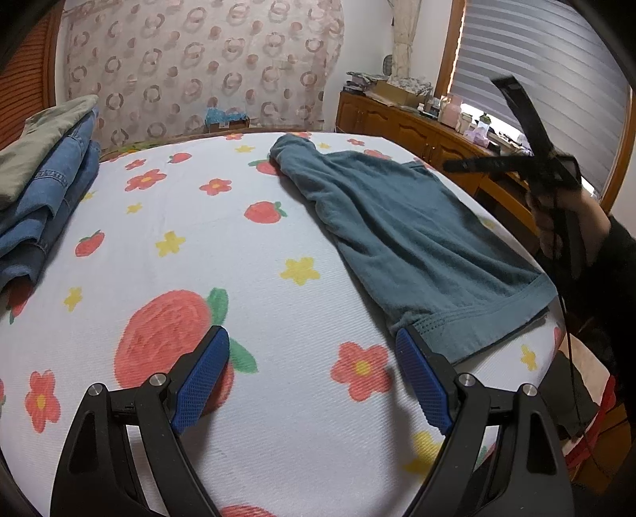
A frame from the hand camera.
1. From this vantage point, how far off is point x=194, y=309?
5.1 inches
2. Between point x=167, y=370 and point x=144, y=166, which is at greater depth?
point x=144, y=166
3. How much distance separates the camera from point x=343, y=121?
74.0 inches
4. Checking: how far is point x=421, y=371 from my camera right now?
3.3 inches
